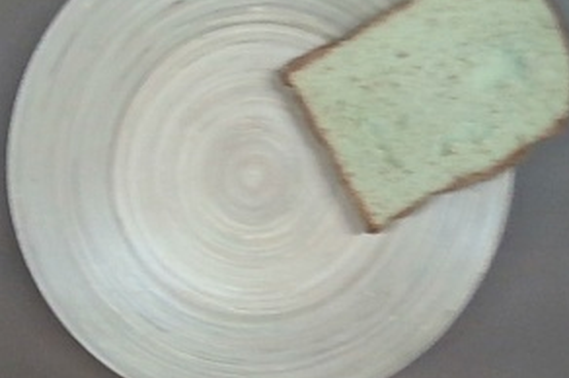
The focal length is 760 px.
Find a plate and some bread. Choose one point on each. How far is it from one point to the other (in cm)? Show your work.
Plate: pixel (195, 242), depth ~ 49.2 cm
Bread: pixel (441, 90), depth ~ 42.9 cm
Gap across the image ~ 16.1 cm
Depth gap = 49.2 - 42.9 = 6.3 cm
Distance = sqrt(gap across the image**2 + depth gap**2) = sqrt(16.1**2 + 6.3**2) = 17.3 cm
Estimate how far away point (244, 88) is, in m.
0.470
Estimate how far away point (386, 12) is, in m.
0.426
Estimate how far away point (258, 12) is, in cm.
45.1
